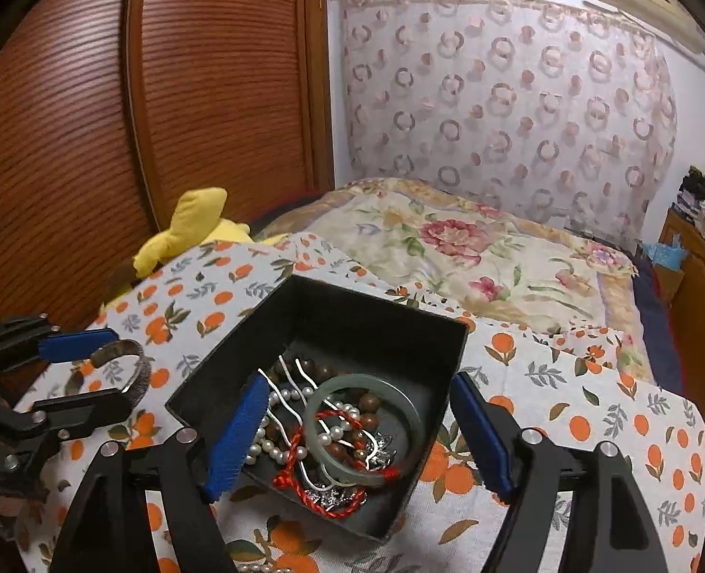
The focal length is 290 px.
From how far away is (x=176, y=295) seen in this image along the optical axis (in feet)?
0.96

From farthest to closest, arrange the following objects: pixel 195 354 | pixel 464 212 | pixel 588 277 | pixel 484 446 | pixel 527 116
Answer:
pixel 527 116 > pixel 464 212 > pixel 588 277 > pixel 195 354 > pixel 484 446

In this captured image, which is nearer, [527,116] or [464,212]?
[464,212]

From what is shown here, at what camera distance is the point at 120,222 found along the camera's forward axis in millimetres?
611

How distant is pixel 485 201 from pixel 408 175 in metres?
0.58

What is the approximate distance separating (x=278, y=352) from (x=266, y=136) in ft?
3.26

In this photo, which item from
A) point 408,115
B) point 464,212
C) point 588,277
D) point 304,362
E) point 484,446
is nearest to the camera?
point 484,446

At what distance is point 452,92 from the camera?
1.49 m

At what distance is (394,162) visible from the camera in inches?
78.03

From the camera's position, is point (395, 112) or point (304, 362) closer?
point (304, 362)

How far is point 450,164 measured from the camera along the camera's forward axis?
5.864 ft

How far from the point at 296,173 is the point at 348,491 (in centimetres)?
121.7

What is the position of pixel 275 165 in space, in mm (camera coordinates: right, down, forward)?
(-299, -472, 1043)

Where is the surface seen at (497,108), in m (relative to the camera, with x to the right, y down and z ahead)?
(0.885, -1.123, 1.409)

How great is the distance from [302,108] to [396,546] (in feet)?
4.29

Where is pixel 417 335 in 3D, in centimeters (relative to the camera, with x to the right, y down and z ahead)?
(4.1, 3.0, 17.8)

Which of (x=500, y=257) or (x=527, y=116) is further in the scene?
(x=527, y=116)

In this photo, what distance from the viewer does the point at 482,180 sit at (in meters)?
1.73

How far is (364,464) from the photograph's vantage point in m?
0.14

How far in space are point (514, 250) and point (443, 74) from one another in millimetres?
1360

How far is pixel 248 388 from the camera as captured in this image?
0.10 m

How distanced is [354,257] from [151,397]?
71.3cm

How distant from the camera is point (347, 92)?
1.83 meters
